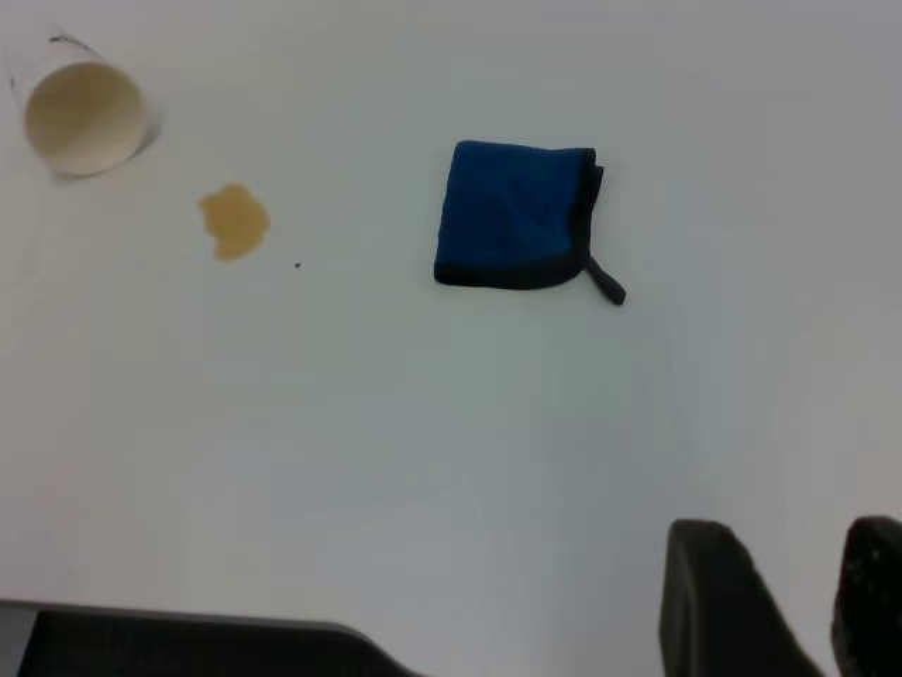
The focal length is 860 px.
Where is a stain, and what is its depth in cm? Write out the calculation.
Location: (234, 223)
Opposite edges: (206, 231), (267, 208)
Apparent span = sqrt((267 - 206)^2 + (231 - 208)^2) = 65 px
True span ≈ 4.6 cm
Depth = focal length * true span / apparent span = 860 * 4.6 / 65 = 60.9 cm
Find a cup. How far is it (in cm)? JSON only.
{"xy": [82, 114], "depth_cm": 62.9}
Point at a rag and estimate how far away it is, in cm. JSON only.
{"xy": [510, 213], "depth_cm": 59.6}
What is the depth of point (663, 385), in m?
0.533
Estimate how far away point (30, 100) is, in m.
0.588
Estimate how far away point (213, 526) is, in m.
0.495
